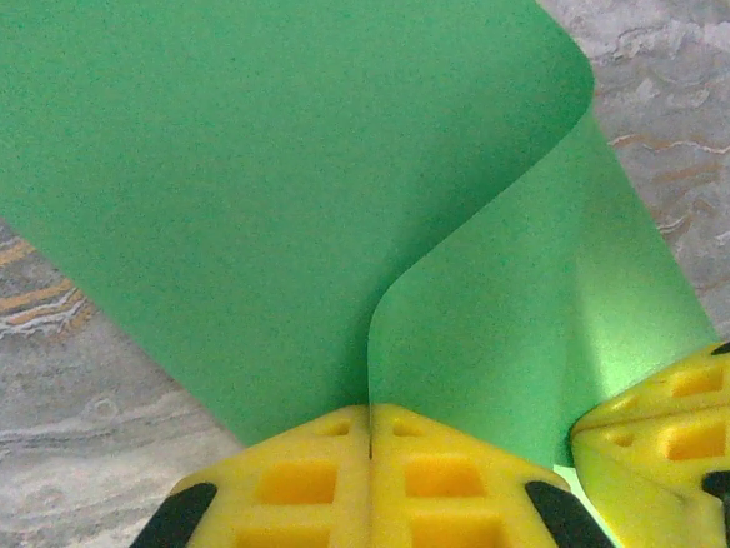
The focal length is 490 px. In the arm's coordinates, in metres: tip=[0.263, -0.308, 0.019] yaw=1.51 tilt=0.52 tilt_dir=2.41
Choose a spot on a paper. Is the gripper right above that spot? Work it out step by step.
Paper: pixel (244, 135)
Spot straight below the gripper: (365, 430)
Error right in the picture ≈ -0.022 m
Error up in the picture ≈ 0.055 m
Picture right, in the arm's axes = (cos(yaw), sin(yaw)) = (cos(1.51), sin(1.51)) = (0.061, 0.998)
Picture up, in the arm's axes = (-sin(yaw), cos(yaw)) = (-0.998, 0.061)
Move = error right × picture right + error up × picture up = -0.022 × (0.061, 0.998) + 0.055 × (-0.998, 0.061) = (-0.056, -0.019) m
Goal = tip + move = (0.263, -0.308) + (-0.056, -0.019) = (0.207, -0.327) m
Length of the move = √((-0.056)² + (-0.019)²) = 0.059 m
Lined up (within 0.02 m)? 0.059 ≥ 0.02, so no
